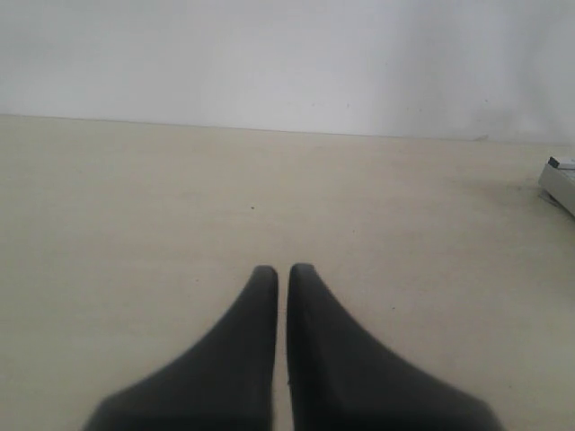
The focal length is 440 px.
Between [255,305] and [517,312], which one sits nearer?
[255,305]

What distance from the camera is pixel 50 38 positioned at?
23.60 inches

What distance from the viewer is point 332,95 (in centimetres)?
65.8

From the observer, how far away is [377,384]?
0.062 m

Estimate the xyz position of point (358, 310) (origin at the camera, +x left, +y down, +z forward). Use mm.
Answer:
(-61, 96, 370)

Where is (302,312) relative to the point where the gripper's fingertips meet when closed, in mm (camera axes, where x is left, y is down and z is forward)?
(-2, -8, -30)

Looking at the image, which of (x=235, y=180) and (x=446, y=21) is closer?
(x=235, y=180)

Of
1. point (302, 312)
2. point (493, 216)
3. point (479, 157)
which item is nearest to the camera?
point (302, 312)

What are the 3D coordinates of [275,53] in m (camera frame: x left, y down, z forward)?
(0.014, -0.198, 0.619)

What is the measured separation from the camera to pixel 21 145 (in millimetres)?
578

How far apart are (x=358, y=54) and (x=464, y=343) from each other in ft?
1.375

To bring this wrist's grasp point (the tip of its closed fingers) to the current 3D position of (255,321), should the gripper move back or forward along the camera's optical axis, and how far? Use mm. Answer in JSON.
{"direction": "back", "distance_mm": 36}

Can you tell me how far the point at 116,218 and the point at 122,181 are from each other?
7.7 centimetres

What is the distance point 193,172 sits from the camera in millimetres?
553

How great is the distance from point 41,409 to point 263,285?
0.839ft

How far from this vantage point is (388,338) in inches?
13.66

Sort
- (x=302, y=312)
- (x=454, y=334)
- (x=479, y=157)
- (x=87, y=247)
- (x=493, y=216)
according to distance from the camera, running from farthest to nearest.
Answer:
(x=479, y=157)
(x=493, y=216)
(x=87, y=247)
(x=454, y=334)
(x=302, y=312)

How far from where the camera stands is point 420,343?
345 millimetres

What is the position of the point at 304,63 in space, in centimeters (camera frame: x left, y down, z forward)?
(-2.6, -18.8, 62.8)

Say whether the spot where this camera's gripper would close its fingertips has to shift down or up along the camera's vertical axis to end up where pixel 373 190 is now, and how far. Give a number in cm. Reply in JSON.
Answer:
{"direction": "up", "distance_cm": 3.8}

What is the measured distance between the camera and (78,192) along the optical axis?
0.492m

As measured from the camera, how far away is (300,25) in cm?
59.9

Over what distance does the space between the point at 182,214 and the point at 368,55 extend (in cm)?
34.9

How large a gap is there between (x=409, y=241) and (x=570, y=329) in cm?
15.4

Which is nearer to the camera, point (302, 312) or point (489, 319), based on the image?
point (302, 312)

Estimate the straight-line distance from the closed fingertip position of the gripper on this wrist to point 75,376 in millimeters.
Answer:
246

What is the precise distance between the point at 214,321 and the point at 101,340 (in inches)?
3.20
